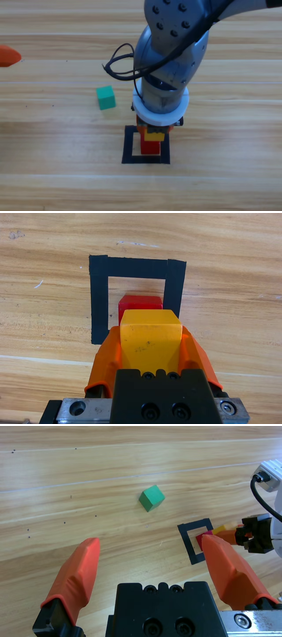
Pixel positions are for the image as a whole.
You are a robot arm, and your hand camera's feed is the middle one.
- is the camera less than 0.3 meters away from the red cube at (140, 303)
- Yes
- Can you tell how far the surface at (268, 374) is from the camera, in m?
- The distance from the camera to the surface at (268, 374) is 0.217 meters.
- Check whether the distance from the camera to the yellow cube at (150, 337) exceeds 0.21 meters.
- No
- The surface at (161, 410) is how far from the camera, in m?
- The camera is separated from the surface at (161, 410) by 0.062 meters.
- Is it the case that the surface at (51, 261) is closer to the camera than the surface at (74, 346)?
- Yes
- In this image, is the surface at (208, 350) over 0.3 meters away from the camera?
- No
